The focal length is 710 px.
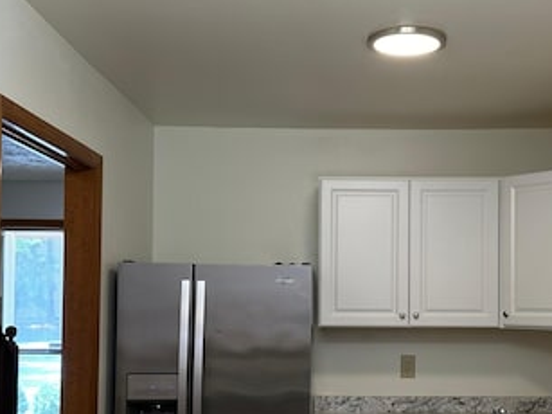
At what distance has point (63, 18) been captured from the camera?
2.45 metres

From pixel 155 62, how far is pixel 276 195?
3.88 feet

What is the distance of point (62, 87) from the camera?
2.60 meters

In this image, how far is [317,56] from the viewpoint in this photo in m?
2.70

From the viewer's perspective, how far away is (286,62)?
2.79 metres

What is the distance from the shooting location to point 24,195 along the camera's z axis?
237 inches

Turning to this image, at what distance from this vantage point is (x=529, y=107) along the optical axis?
3308mm

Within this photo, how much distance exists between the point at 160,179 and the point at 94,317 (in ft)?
3.54

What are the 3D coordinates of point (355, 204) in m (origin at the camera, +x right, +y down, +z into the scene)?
(0.39, -0.01, 3.52)

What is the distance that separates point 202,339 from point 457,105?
61.9 inches

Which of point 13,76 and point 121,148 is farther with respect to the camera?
point 121,148

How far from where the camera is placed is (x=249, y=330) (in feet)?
10.3

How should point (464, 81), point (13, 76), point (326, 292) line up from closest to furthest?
1. point (13, 76)
2. point (464, 81)
3. point (326, 292)

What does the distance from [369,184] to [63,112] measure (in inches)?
59.5

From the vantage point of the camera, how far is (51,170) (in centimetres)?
561

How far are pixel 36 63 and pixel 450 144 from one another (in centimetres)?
217

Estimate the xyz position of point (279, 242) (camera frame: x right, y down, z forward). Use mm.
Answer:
(24, 190, 3803)

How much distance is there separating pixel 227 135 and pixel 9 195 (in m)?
2.85

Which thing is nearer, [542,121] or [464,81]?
[464,81]

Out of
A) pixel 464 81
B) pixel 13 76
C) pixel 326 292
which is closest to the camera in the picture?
pixel 13 76

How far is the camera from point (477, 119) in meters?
3.56

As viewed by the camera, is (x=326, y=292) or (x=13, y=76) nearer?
(x=13, y=76)

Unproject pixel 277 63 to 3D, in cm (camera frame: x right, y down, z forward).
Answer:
(1, -54, 281)
